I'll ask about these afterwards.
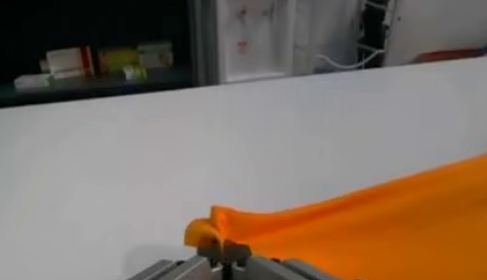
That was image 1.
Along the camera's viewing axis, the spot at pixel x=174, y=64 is 5.5 ft out.
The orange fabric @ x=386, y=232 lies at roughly 0.9 ft from the camera.
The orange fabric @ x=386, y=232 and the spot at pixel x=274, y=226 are 0.3 ft apart.
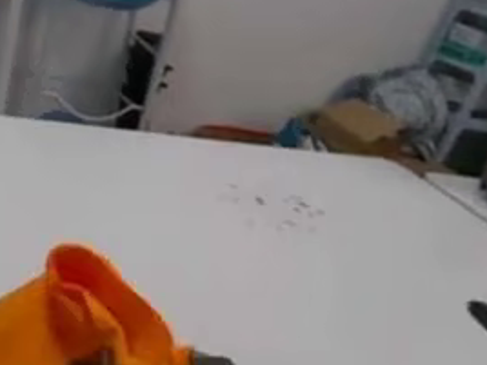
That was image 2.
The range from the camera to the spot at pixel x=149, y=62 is 6.1 ft.
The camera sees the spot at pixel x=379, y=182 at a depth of 2.7 ft.
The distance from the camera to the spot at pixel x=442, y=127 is 8.3 ft.
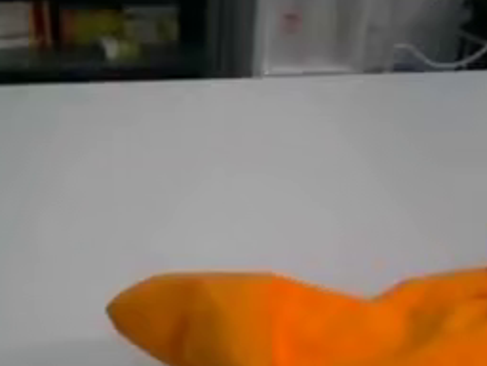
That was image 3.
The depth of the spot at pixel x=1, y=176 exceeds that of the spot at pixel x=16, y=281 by 0.3 ft.
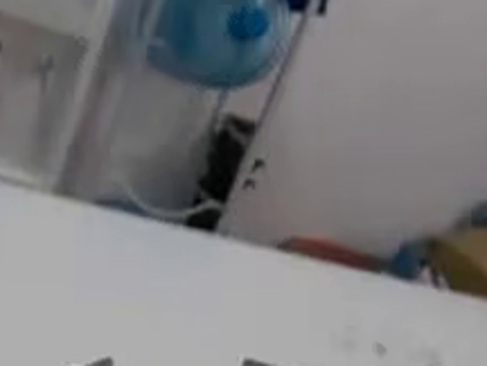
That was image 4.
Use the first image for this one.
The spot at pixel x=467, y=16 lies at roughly 6.8 ft from the camera.
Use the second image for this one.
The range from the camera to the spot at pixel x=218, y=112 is 7.7 ft.
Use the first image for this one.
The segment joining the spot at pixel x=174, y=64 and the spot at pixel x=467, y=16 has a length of 5.0 ft.
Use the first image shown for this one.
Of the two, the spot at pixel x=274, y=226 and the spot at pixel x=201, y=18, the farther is the spot at pixel x=201, y=18.
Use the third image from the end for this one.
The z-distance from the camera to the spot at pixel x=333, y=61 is 8.2 ft.
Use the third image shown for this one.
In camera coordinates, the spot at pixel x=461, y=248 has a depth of 1.3 ft.
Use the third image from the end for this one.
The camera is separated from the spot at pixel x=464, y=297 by 1.9 ft.
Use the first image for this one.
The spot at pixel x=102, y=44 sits 5.3 ft from the camera.
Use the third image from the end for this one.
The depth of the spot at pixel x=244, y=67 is 7.6 ft.
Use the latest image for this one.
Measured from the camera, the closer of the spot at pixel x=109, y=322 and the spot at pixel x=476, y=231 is the spot at pixel x=109, y=322.
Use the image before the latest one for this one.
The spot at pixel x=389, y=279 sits 1.2 ft from the camera.
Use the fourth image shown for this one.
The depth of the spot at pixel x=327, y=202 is 7.6 ft.
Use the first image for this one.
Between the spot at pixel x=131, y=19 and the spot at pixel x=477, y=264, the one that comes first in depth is the spot at pixel x=477, y=264.
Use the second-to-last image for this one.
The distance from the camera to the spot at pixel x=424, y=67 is 6.9 ft.
